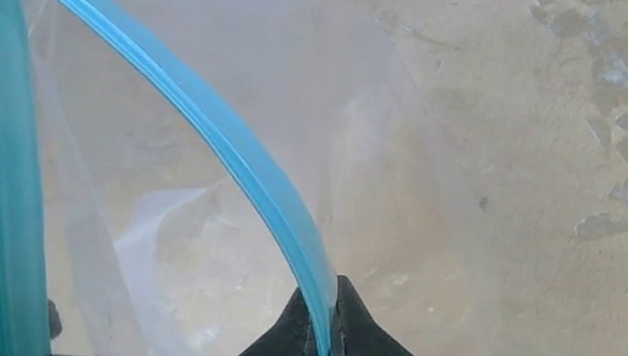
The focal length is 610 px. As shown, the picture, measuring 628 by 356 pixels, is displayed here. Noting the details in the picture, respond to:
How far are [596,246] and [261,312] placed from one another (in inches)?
7.80

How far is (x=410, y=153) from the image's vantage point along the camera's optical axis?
0.368 meters

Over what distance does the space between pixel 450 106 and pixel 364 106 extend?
55mm

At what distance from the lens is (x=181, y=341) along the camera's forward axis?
0.388 metres

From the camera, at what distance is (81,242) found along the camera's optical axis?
43.3cm

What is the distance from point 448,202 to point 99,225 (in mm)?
244

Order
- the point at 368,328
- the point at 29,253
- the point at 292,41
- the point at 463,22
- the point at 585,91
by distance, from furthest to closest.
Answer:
the point at 292,41 → the point at 463,22 → the point at 585,91 → the point at 29,253 → the point at 368,328

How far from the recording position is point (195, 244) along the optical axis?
40.2cm

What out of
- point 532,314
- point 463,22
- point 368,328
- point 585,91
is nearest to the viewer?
point 368,328

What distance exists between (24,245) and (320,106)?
26.8cm

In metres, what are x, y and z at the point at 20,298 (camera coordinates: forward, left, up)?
(0.149, 0.072, -0.029)

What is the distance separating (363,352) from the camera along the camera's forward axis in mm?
96

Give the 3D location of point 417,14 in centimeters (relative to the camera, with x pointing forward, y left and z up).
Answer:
(39.2, -6.8, 10.6)

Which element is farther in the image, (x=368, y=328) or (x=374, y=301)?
(x=374, y=301)

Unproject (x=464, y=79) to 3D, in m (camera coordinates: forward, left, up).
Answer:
(0.369, -0.093, 0.060)

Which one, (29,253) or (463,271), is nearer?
(29,253)

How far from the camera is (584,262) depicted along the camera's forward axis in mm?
319

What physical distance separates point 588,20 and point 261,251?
9.54 inches

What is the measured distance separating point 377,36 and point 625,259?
0.664ft

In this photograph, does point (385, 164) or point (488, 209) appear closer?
point (488, 209)

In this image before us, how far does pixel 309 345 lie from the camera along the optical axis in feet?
0.331

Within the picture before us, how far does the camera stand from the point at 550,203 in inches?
13.09

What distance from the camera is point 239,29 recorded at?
43.7 cm
